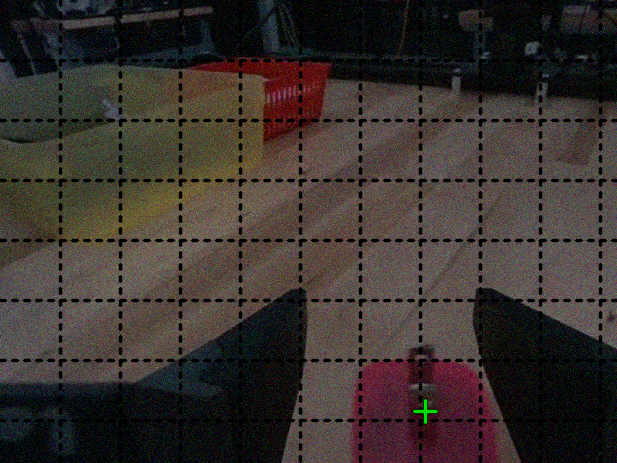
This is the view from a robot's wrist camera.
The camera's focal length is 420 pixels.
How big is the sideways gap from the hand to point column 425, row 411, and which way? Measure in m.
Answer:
Right 0.005 m
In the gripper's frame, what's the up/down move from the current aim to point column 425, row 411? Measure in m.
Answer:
Down 0.013 m
